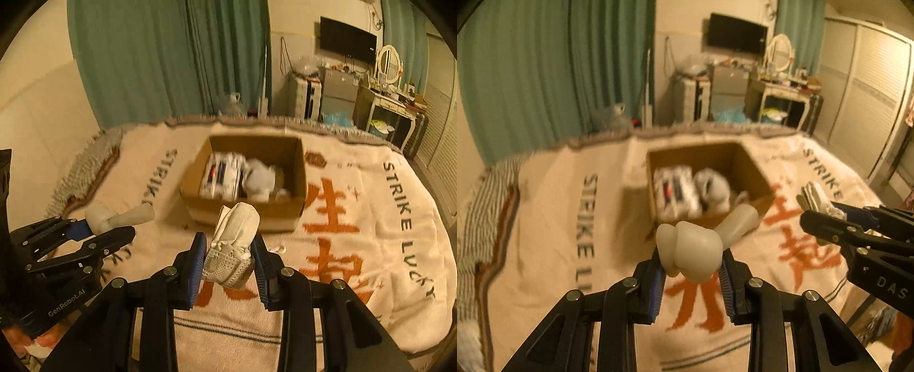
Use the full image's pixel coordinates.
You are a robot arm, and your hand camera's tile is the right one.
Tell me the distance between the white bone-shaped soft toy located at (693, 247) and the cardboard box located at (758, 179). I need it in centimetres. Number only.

31.4

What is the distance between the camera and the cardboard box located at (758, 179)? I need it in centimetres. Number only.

36.6

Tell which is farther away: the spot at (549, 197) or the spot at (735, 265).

spot at (549, 197)

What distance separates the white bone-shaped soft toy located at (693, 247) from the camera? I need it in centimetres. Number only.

9.0

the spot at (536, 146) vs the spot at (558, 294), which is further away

spot at (536, 146)

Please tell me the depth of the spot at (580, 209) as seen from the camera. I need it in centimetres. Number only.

40.5

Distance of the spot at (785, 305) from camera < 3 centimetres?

no

